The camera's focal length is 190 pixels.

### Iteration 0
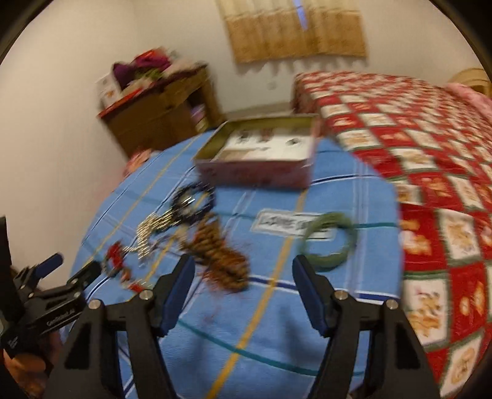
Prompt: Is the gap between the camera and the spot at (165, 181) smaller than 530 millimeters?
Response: Yes.

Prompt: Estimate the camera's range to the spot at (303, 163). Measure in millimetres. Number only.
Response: 225

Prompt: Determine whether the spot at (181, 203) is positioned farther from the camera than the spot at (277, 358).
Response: Yes.

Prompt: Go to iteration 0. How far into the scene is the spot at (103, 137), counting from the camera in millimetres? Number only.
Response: 1098


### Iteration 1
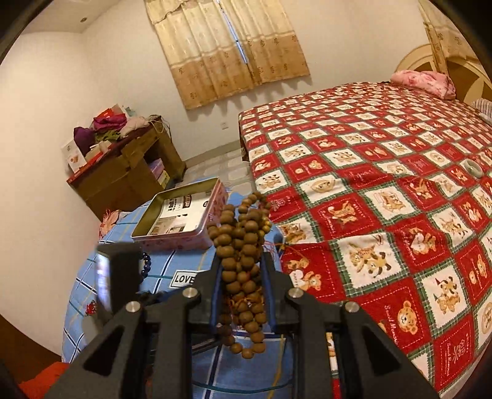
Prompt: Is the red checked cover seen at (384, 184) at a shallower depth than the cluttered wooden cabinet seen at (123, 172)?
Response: Yes.


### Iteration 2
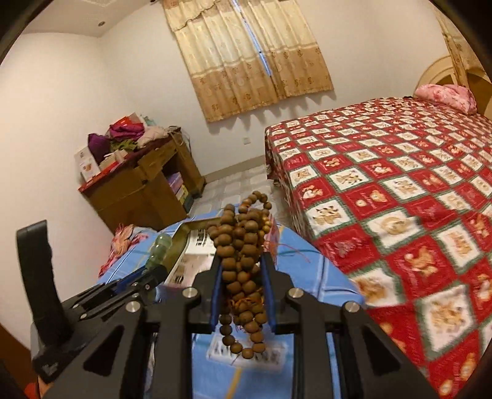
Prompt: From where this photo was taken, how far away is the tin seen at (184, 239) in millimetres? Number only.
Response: 387

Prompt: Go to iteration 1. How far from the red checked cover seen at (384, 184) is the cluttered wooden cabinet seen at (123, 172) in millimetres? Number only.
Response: 1395

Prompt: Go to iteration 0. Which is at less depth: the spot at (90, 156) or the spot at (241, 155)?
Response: spot at (241, 155)

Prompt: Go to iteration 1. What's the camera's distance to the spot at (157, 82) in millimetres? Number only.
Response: 1647

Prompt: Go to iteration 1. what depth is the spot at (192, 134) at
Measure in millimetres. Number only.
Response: 2131

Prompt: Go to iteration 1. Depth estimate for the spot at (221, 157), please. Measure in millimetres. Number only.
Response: 2229

